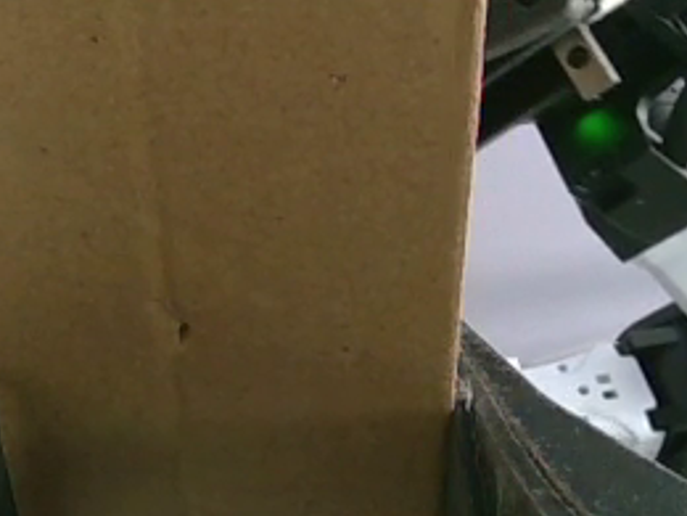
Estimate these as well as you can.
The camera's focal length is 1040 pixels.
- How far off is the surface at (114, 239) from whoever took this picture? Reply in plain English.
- It's about 9.5 centimeters away.
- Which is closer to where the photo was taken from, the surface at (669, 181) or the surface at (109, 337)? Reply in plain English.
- Going with the surface at (109, 337).
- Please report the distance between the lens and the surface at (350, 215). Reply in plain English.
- That's 9.5 centimeters.
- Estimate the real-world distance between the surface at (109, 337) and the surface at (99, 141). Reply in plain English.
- They're about 2.2 centimeters apart.
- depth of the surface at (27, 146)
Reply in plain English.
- I'd say 9.0 centimeters.
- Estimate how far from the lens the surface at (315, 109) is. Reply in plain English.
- That's 8.8 centimeters.
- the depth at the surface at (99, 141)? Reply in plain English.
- Maybe 9.0 centimeters.
